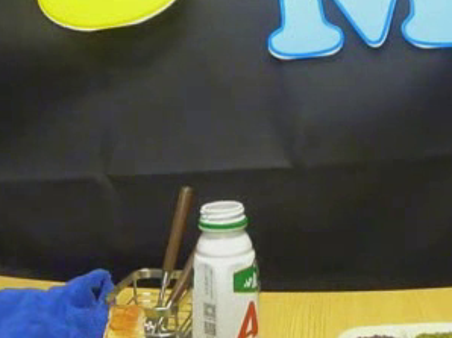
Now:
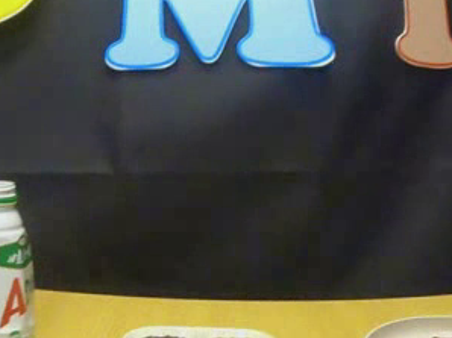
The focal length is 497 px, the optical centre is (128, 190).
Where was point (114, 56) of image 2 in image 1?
[277, 45]
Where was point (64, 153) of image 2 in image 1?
[237, 150]
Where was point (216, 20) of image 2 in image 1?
[376, 1]
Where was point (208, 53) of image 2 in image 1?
[374, 37]
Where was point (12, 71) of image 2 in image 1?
[169, 68]
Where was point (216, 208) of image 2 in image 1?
[398, 196]
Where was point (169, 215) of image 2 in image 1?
[353, 207]
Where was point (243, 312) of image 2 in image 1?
[435, 303]
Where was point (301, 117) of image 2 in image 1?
out of view
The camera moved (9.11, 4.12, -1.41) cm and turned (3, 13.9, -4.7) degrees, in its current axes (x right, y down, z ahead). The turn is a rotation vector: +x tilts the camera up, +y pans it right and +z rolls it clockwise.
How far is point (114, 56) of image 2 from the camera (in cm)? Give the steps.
Match in image 1: (277, 45)
Lens distortion: too large to triangulate
Depth ≈ 72.9 cm
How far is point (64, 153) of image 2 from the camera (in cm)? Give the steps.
Match in image 1: (237, 150)
Lens distortion: too large to triangulate
Depth ≈ 75.2 cm
